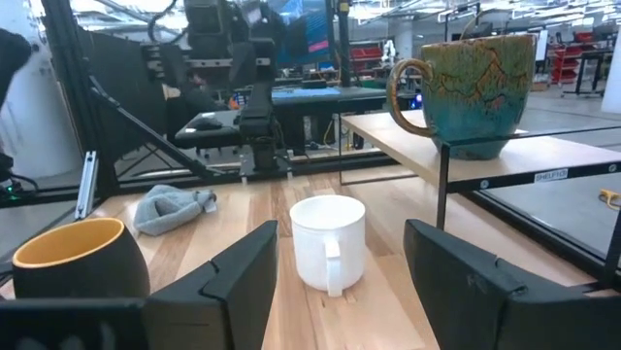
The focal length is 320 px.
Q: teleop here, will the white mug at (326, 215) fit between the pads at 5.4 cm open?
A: nope
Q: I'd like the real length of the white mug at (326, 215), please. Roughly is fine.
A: roughly 12 cm
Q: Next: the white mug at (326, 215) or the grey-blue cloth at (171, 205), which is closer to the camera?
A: the white mug
